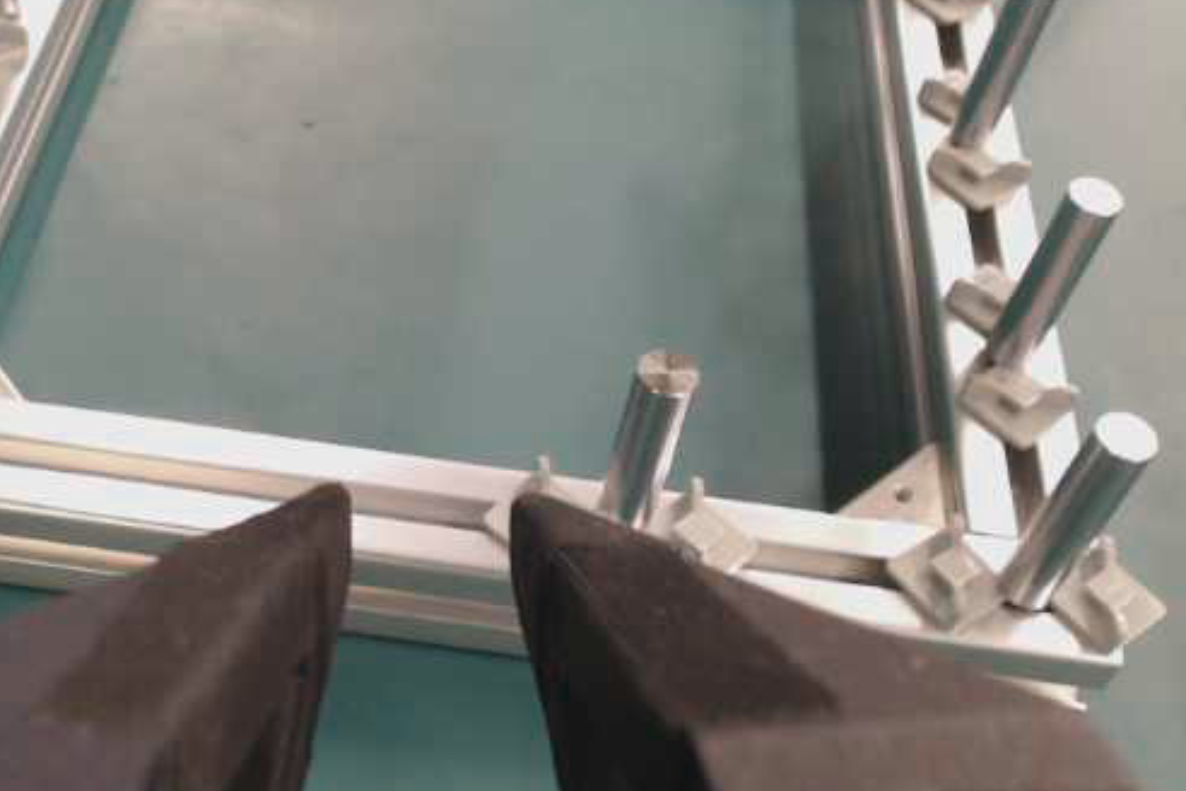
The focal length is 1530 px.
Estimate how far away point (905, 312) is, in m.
0.405
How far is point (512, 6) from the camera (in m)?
0.501
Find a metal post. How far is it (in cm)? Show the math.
Location: (1119, 447)
Edges: (1054, 494), (1103, 529)
Apparent size = sqrt((1103 - 1054)^2 + (529 - 494)^2) = 60 px
True size ≈ 1.2 cm
Distance = focal length * true size / apparent size = 1530 * 1.2 / 60 = 30.6 cm
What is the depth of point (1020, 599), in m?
0.326
